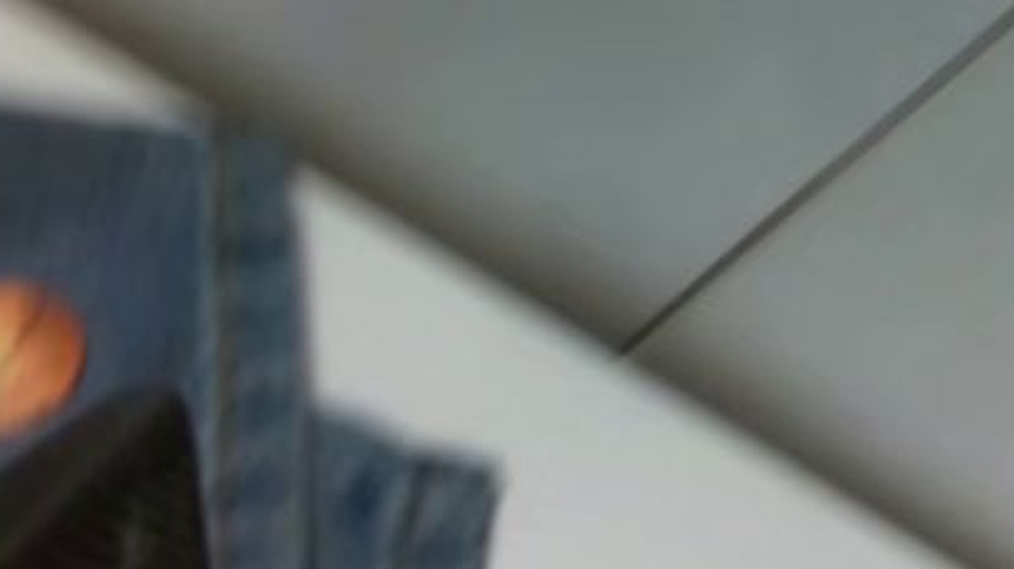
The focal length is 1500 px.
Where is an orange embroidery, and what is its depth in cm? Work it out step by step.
Position in the image: (1, 352)
Edges: (7, 283), (7, 436)
Size in the image = 436 - 283 = 153 px
True size ~ 3.1 cm
Depth = focal length * true size / size in the image = 1500 * 3.1 / 153 = 30.4 cm
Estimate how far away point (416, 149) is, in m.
0.354
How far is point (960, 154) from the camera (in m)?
0.290
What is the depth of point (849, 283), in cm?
33.9
